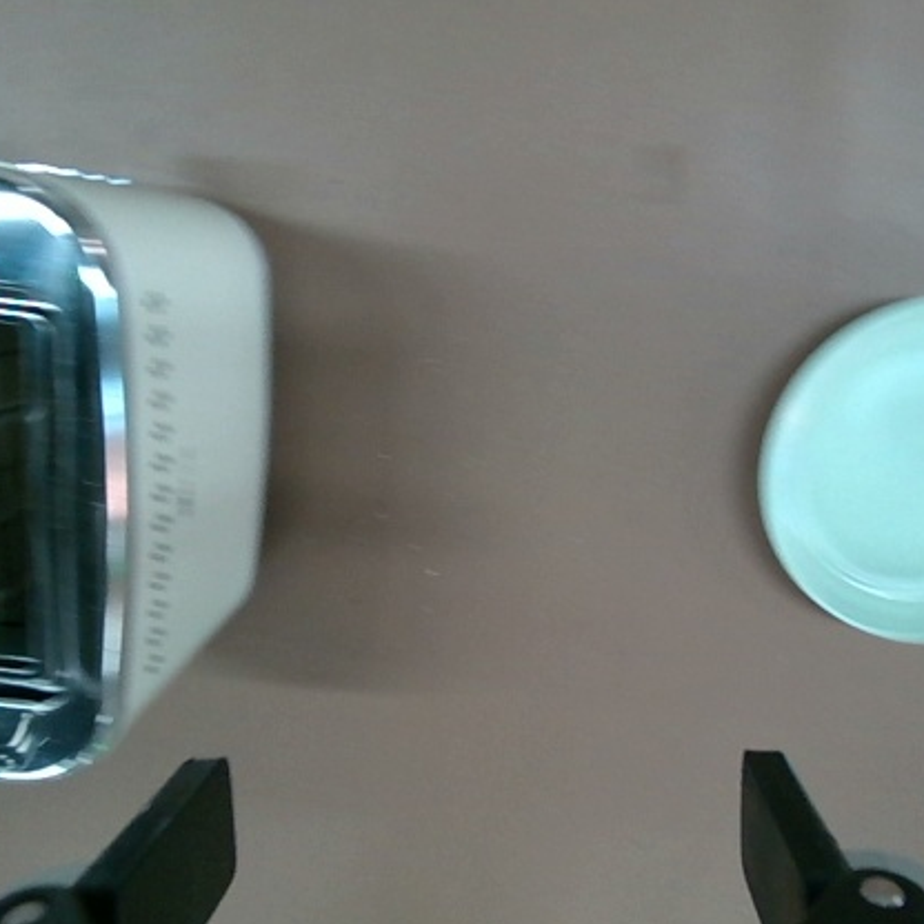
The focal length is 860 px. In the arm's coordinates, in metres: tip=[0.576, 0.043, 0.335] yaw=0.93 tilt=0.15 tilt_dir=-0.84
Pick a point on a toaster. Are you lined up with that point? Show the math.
Toaster: pixel (47, 334)
Going straight down, the gripper lands at: (546, 420)
Gap right in the picture ≈ -0.174 m
Gap up in the picture ≈ 0.071 m
Picture right, in the arm's axes = (cos(yaw), sin(yaw)) = (cos(0.93), sin(0.93)) = (0.598, 0.802)
Picture up, in the arm's axes = (-sin(yaw), cos(yaw)) = (-0.802, 0.598)
Move = gap right * picture right + gap up * picture up = -0.174 * (0.598, 0.802) + 0.071 * (-0.802, 0.598) = (-0.161, -0.097) m
New position = tip + move = (0.576, 0.043) + (-0.161, -0.097) = (0.415, -0.054) m
Length of the move = sqrt((-0.161)^2 + (-0.097)^2) = 0.188 m
Lined up (within 0.02 m)? 0.188 >= 0.02, so no
